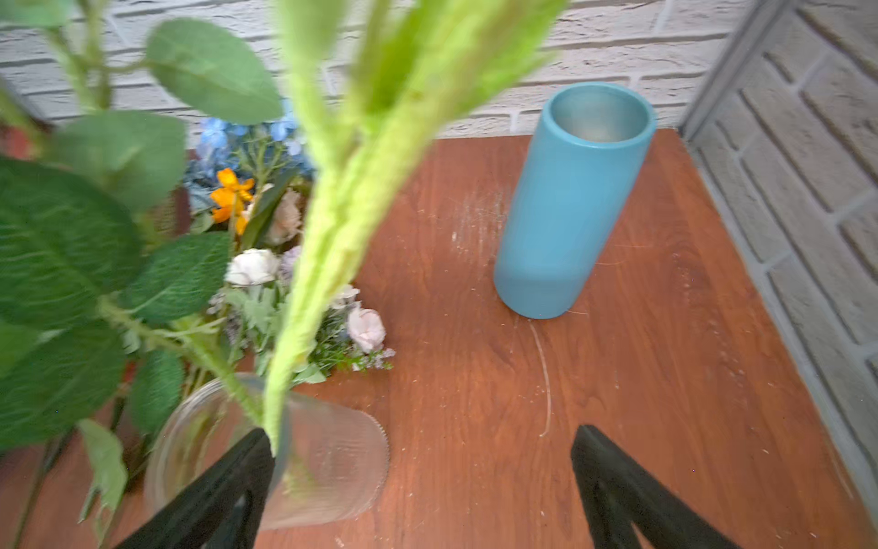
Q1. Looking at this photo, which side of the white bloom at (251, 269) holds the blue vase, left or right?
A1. right

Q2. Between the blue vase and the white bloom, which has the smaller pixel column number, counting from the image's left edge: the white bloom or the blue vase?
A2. the white bloom

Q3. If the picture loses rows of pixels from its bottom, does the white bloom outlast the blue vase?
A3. no

